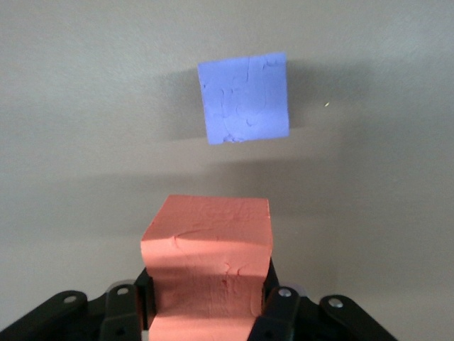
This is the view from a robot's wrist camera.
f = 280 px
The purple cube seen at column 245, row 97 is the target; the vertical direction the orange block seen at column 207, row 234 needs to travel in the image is up.
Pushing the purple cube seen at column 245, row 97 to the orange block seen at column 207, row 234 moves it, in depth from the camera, closer
